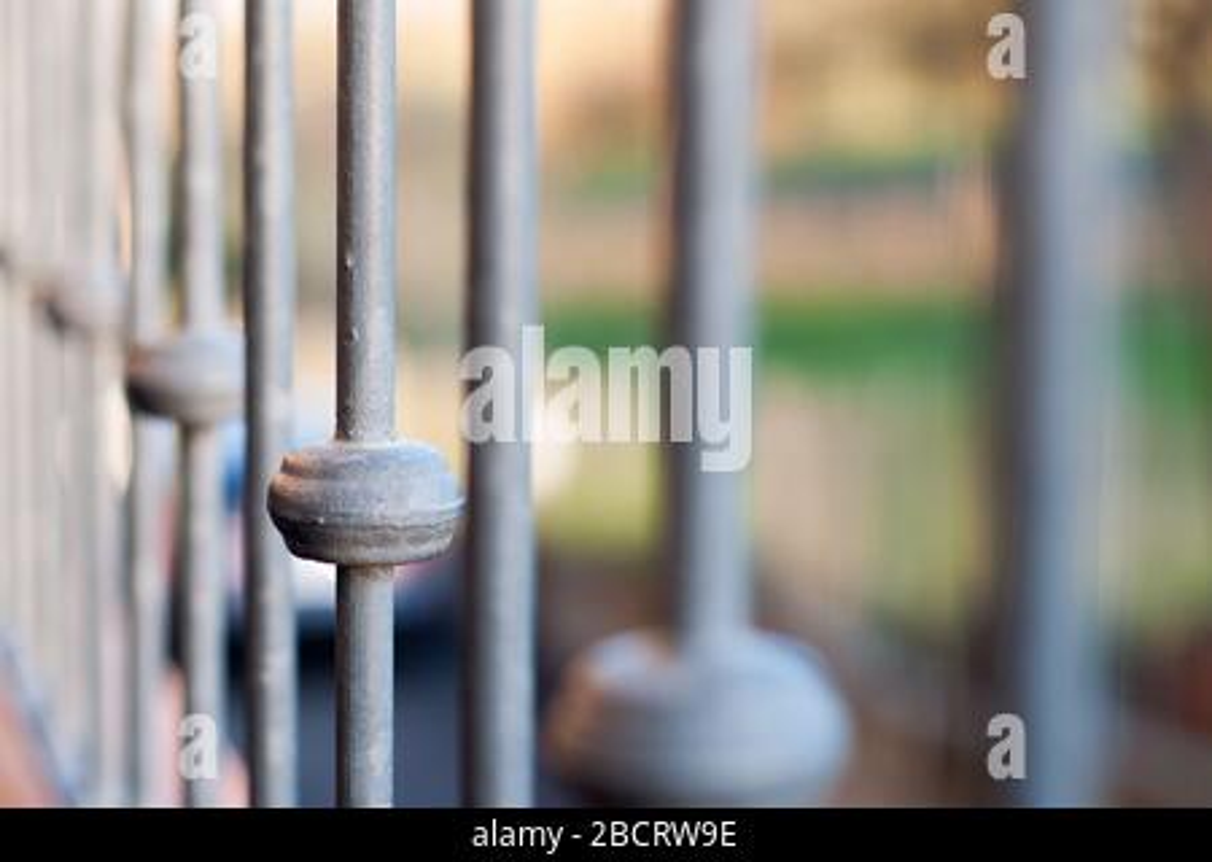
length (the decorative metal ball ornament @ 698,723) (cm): 5
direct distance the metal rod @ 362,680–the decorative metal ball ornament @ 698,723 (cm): 9
